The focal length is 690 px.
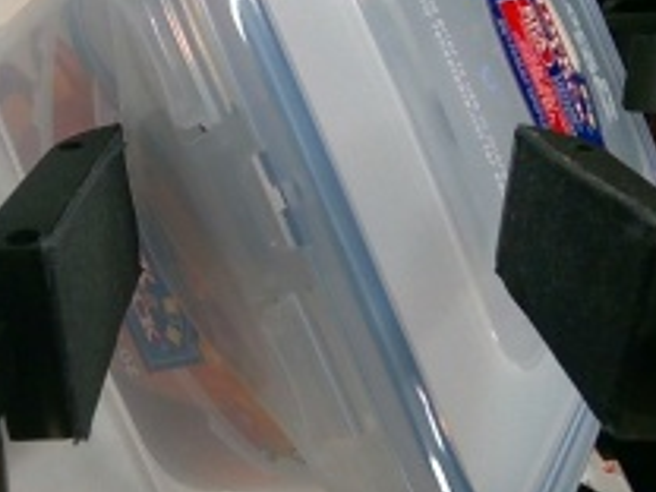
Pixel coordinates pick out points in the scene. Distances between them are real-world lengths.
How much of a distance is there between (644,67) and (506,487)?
16.3 cm

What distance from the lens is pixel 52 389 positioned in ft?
0.221

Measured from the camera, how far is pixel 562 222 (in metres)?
0.084

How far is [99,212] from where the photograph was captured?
7.7 cm

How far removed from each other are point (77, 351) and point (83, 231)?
0.013m

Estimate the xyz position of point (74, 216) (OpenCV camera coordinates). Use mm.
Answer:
(-27, -3, 70)

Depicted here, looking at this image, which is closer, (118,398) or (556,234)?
(556,234)

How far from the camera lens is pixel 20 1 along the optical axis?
105 mm

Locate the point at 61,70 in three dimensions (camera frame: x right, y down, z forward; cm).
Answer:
(-4.0, -2.6, 9.8)

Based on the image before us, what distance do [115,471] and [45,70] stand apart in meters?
0.072

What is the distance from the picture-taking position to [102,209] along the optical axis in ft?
0.258

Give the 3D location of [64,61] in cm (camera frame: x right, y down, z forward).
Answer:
(-3.9, -2.7, 9.6)

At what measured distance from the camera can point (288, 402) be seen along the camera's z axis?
0.086 m

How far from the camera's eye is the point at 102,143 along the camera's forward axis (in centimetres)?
8.4

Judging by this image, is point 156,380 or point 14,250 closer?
point 14,250

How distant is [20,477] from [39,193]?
6.2 cm

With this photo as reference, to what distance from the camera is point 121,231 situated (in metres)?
0.085

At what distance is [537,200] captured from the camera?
8.9 centimetres

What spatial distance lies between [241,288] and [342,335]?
0.014 metres

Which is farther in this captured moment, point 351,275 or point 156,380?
point 156,380
